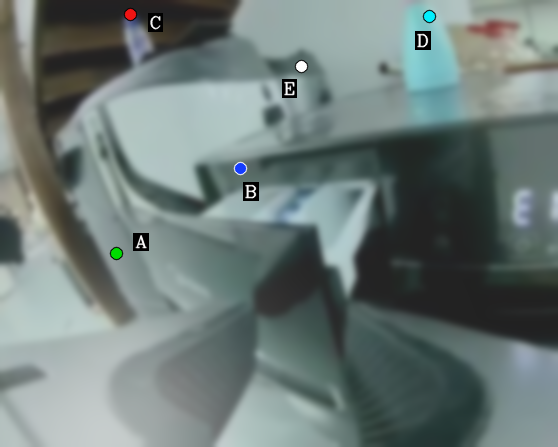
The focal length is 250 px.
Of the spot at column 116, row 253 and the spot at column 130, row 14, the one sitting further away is the spot at column 130, row 14.
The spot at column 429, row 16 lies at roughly 23.5 cm from the camera.
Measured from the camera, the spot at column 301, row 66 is 105.0 cm away.
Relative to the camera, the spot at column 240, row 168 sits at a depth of 22.9 cm.
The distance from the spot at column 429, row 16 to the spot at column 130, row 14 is 154.9 cm.
